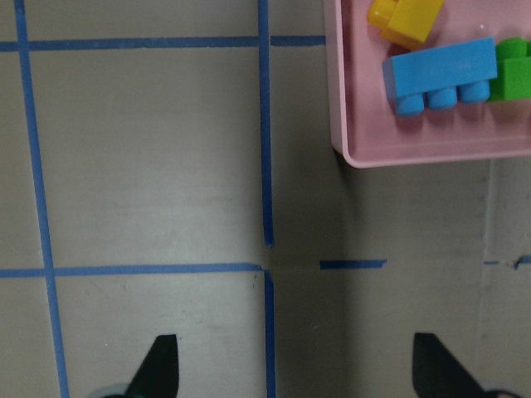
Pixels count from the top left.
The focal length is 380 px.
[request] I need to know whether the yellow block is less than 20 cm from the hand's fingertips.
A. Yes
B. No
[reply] B. No
